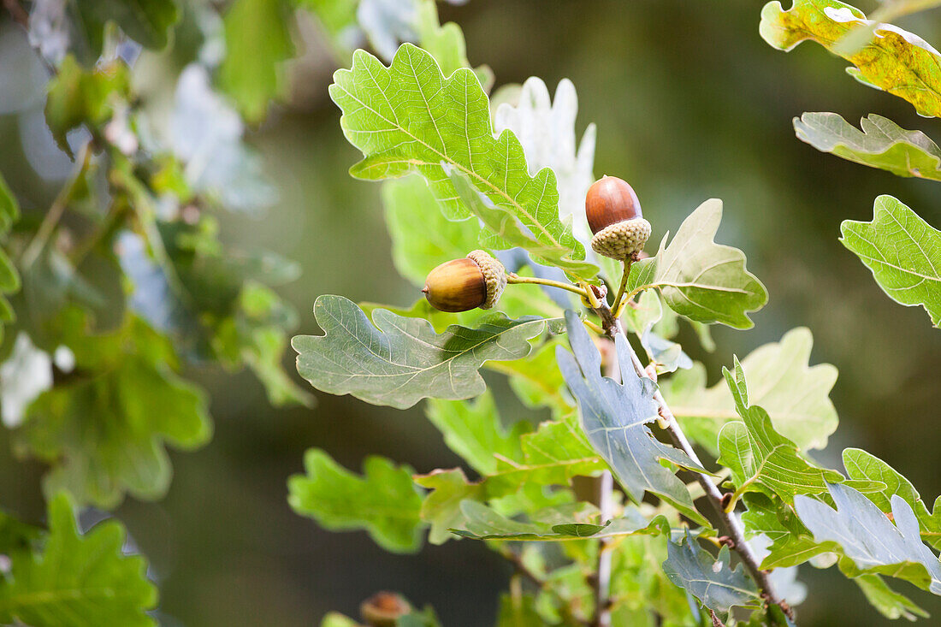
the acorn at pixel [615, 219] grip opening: 0.017 metres.
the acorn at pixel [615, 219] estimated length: 0.028 metres.
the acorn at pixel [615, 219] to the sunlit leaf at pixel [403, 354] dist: 0.084 metres.
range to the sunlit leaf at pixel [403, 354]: 0.332 metres.
